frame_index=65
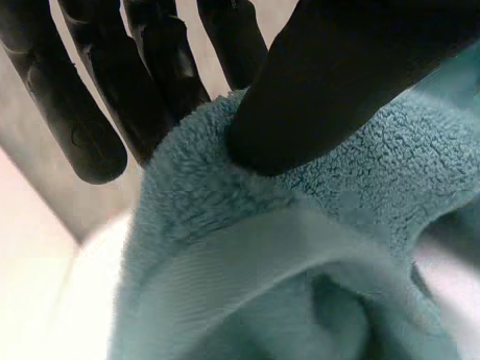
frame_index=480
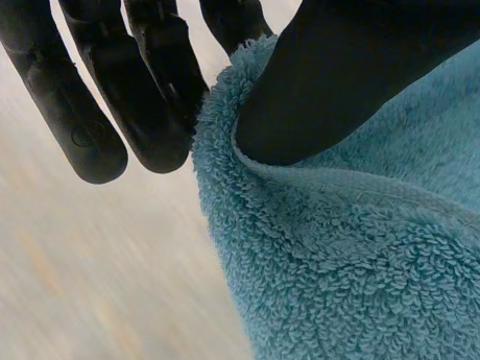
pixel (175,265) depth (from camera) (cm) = 56.7
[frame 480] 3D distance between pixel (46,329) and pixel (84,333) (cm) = 5.2
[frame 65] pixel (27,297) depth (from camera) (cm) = 51.5
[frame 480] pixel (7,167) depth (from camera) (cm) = 59.7
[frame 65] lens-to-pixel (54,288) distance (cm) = 58.2
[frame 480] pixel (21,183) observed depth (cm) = 59.1
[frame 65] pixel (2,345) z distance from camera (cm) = 43.2
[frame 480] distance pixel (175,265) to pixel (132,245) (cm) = 6.9
